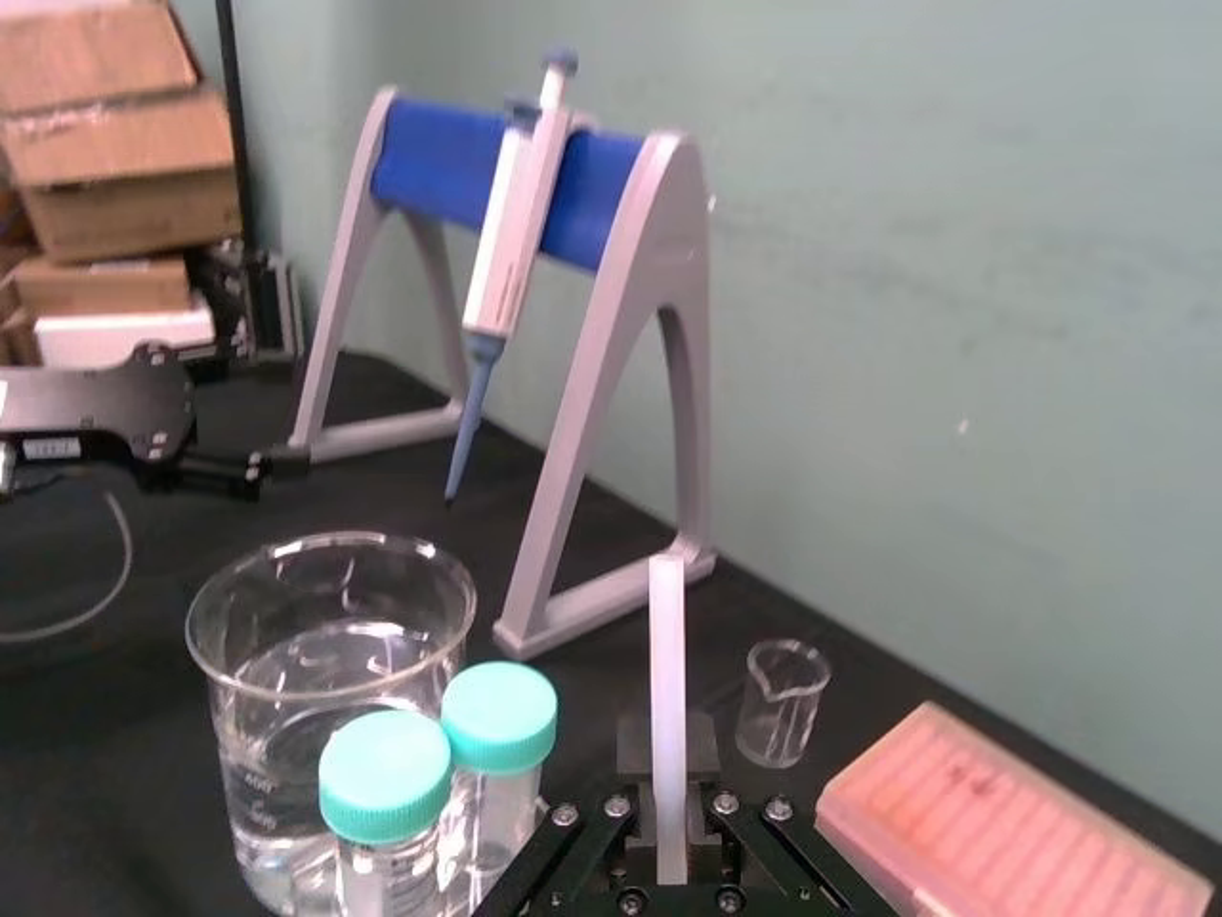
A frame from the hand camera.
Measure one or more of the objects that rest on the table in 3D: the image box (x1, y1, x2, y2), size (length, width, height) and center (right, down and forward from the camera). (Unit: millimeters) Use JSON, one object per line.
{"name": "small glass beaker", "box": [735, 640, 831, 770], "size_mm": [39, 36, 47], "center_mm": [83, 123, 371]}

